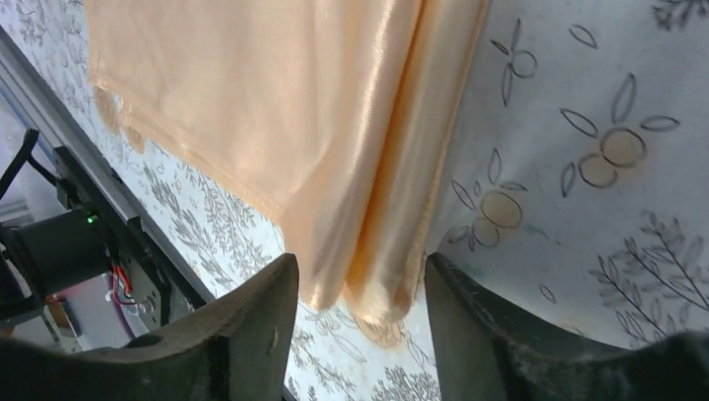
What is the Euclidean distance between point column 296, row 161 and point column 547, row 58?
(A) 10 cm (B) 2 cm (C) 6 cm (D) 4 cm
(A) 10 cm
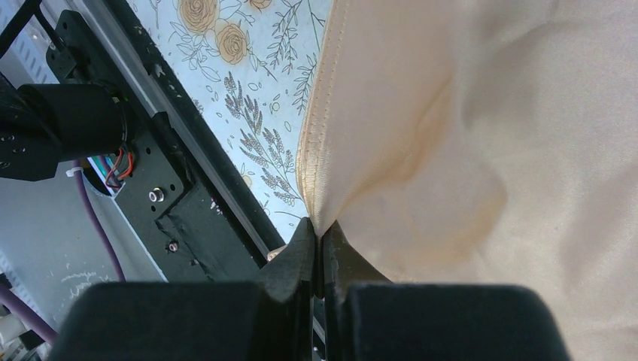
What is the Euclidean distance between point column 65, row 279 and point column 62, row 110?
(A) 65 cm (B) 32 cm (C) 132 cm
(B) 32 cm
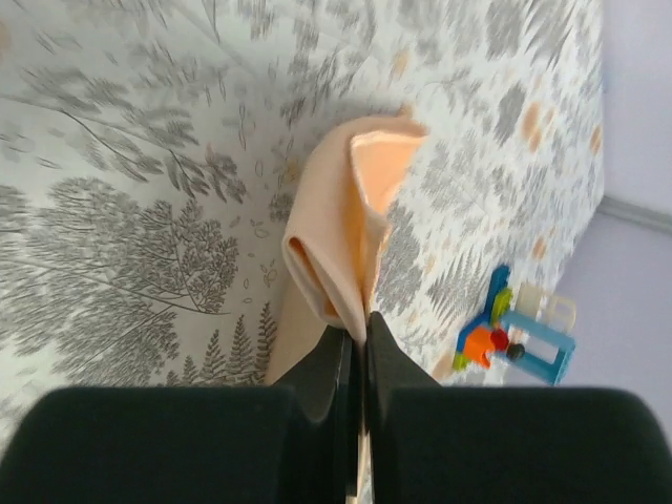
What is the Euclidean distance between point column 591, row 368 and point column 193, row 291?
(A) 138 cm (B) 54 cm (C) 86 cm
(C) 86 cm
